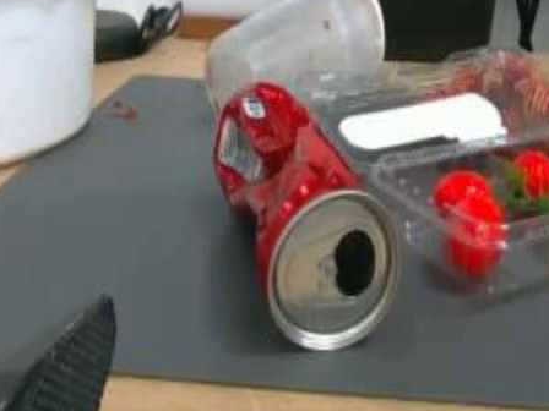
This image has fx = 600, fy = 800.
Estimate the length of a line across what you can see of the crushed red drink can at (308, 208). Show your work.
Real span: about 13.2 cm
Edges: (260, 82), (359, 339)
Apparent span = sqrt((359 - 260)^2 + (339 - 82)^2) = 275 px
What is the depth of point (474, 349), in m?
0.246
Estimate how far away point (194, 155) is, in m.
0.417
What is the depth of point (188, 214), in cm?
33.8
